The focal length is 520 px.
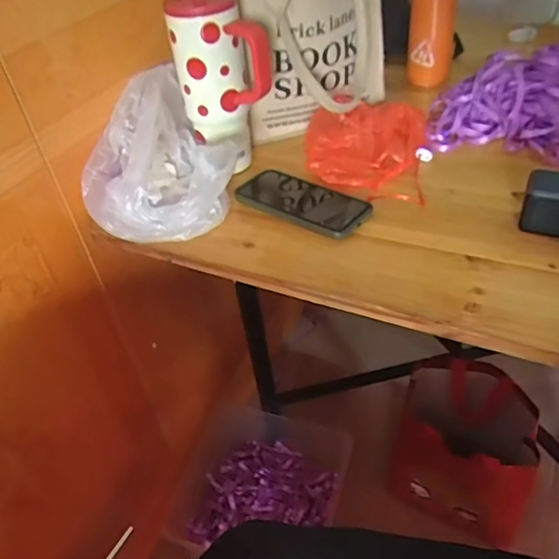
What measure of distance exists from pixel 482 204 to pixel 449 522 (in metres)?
0.732

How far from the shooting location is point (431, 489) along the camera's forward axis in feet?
3.146

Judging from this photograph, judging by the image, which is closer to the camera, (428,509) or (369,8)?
(369,8)

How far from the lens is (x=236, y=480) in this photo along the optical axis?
111.7 centimetres

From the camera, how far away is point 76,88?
25.86 inches

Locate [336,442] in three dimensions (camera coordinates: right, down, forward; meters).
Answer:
(0.120, 0.345, 1.112)

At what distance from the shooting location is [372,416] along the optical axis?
3.660 feet

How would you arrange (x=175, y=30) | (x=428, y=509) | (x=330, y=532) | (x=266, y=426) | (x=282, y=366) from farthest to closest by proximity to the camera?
(x=282, y=366), (x=266, y=426), (x=428, y=509), (x=175, y=30), (x=330, y=532)

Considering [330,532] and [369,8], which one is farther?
[369,8]

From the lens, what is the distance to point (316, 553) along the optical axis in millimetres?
463

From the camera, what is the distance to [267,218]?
2.098ft

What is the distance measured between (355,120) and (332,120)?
1.25 inches

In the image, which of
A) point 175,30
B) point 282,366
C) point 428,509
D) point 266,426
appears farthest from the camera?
point 282,366

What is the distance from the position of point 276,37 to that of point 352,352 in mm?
894

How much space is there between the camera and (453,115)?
767 mm

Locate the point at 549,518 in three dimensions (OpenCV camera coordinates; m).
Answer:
(0.607, 0.537, 1.179)

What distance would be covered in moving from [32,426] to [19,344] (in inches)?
4.95

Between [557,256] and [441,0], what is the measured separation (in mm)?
538

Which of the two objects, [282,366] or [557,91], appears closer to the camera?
[557,91]

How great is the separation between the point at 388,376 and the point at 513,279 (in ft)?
2.216

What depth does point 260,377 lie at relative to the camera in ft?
3.676

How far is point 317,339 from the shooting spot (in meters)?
1.398

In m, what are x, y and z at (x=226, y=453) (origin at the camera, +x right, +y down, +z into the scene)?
(-0.120, 0.394, 1.186)
